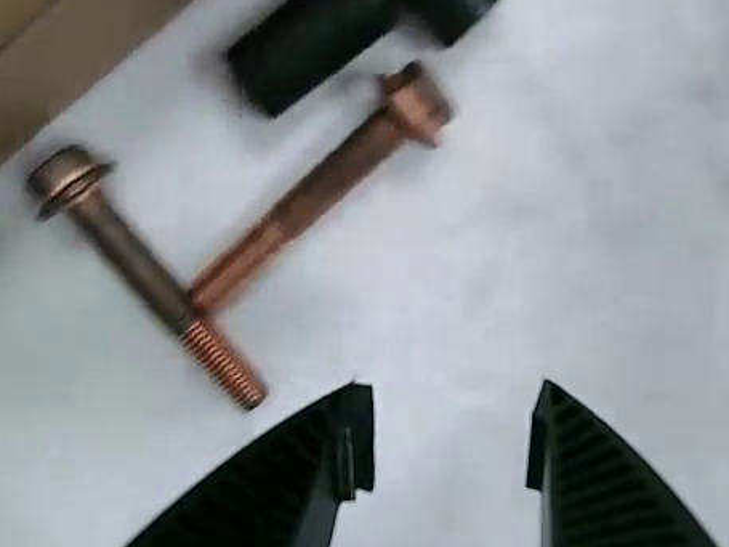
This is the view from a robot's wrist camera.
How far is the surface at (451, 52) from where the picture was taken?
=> ~0.171 metres
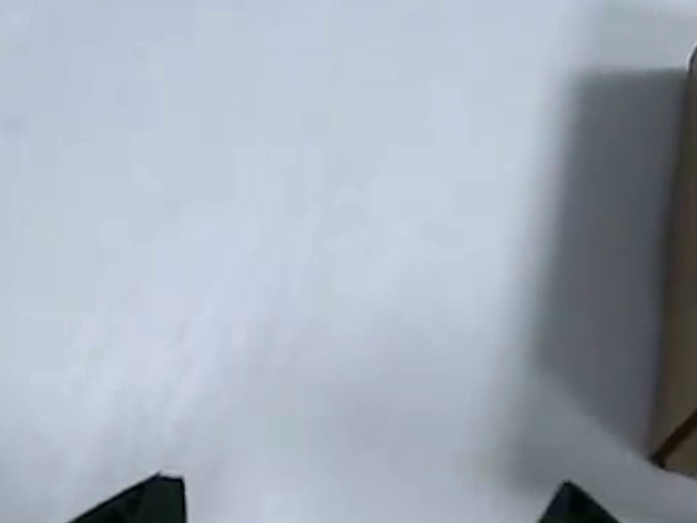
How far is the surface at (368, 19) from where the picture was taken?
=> ~0.308 metres
